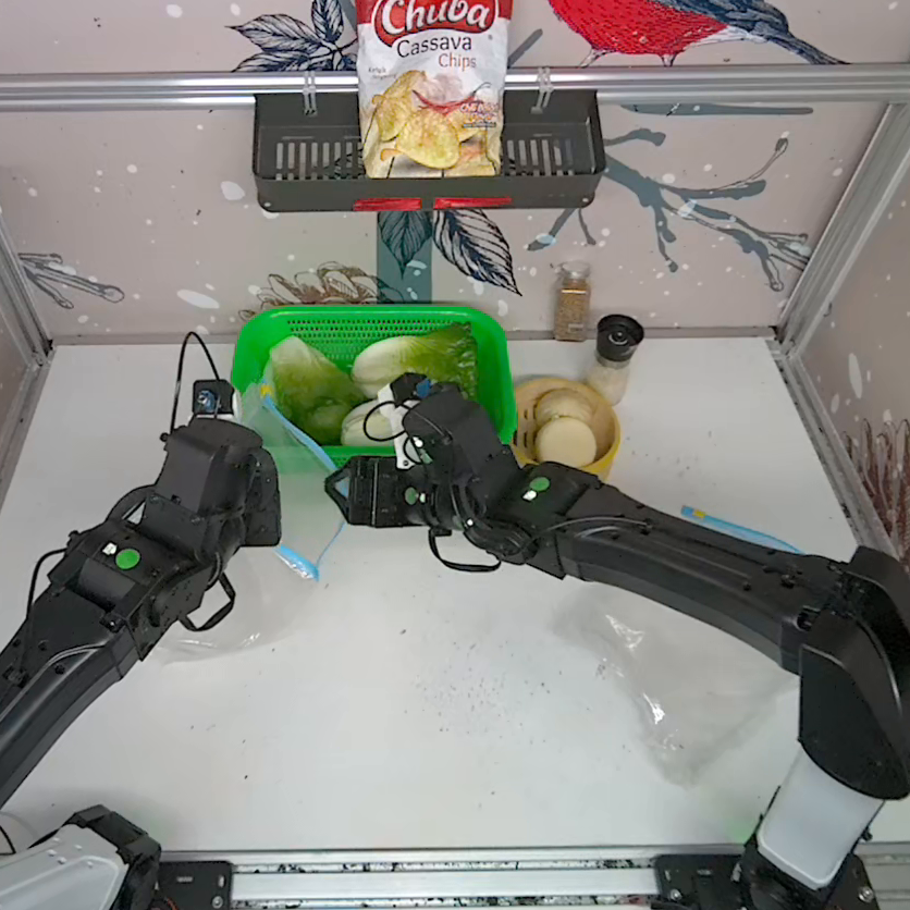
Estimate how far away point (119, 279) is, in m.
1.20
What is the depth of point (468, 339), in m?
1.10
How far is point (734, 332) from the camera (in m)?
1.26
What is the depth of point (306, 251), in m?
1.18
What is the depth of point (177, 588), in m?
0.52
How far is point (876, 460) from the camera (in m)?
1.08
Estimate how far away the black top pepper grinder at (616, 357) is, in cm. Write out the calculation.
True size ~ 12.5 cm
Edges: (612, 401), (621, 313)
Size in pixels = sqrt((621 - 612)**2 + (401 - 313)**2) = 88 px
Focal length ~ 790 px
Depth = focal length * true size / size in pixels = 790 * 12.5 / 88 = 112.2 cm
